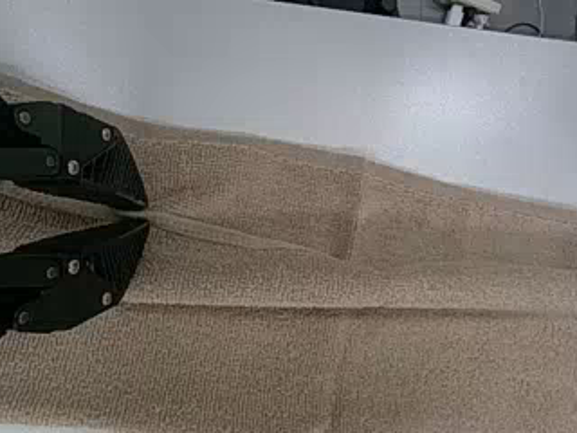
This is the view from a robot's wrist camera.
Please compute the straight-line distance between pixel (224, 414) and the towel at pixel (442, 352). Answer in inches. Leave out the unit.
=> 5.2
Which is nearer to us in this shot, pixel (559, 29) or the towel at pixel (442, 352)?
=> towel at pixel (442, 352)
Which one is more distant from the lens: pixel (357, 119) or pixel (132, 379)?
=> pixel (357, 119)
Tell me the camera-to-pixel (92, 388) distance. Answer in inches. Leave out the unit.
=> 7.6
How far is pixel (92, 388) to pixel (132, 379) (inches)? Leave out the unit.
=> 0.8
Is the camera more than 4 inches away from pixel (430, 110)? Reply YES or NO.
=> YES
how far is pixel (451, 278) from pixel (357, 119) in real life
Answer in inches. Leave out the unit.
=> 4.2
